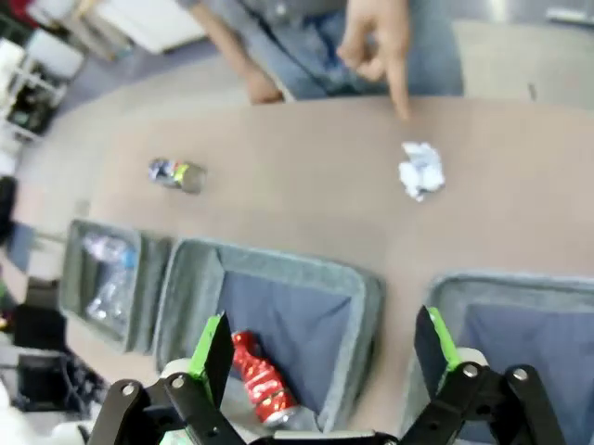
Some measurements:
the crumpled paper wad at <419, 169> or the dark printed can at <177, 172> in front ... the crumpled paper wad
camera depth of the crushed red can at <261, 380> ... 38.7 cm
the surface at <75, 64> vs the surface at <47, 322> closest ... the surface at <47, 322>
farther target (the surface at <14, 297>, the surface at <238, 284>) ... the surface at <14, 297>
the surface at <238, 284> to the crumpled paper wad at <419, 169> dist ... 29.9 cm
